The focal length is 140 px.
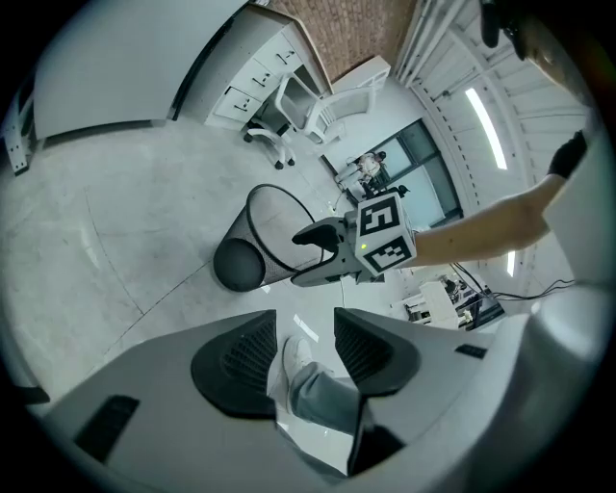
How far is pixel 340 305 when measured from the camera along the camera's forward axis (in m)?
0.82

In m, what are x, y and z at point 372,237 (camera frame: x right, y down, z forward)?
(0.078, -0.007, 0.163)

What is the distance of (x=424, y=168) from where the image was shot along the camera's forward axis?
9.135ft

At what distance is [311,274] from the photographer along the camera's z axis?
22.3 centimetres

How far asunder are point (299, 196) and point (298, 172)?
433 millimetres

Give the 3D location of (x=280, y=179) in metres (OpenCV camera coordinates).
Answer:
(-0.184, -0.454, 0.978)

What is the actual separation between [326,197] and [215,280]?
5.102 feet

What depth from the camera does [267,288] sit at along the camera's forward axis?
508 millimetres

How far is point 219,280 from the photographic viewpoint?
1.246 feet

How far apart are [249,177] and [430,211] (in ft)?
14.72

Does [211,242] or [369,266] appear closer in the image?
[369,266]

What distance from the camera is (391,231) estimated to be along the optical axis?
5.80 inches

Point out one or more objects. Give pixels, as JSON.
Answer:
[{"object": "black mesh wastebasket", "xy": [264, 237]}]

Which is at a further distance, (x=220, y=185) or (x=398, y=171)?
(x=398, y=171)

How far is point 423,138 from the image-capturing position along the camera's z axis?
245.7cm

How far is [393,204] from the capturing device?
0.16 m

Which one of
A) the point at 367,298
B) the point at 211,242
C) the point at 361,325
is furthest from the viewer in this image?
the point at 367,298

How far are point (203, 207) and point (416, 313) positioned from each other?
14.139 feet
